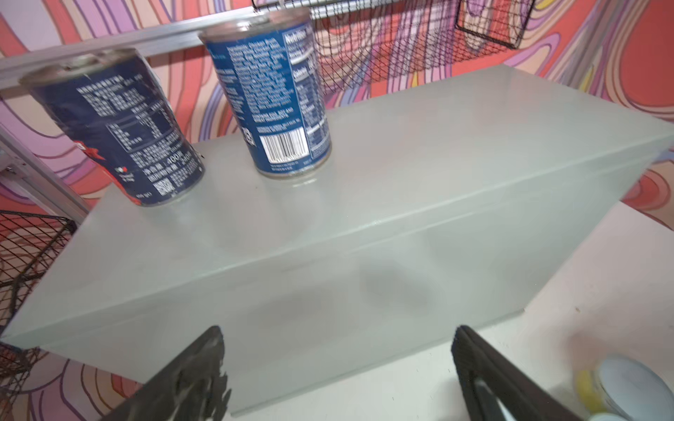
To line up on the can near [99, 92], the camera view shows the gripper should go up.
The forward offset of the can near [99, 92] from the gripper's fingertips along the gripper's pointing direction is 121 mm.
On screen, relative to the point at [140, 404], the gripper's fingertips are higher.
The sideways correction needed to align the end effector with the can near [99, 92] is 166 mm left.
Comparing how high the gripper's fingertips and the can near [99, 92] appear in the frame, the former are lower.
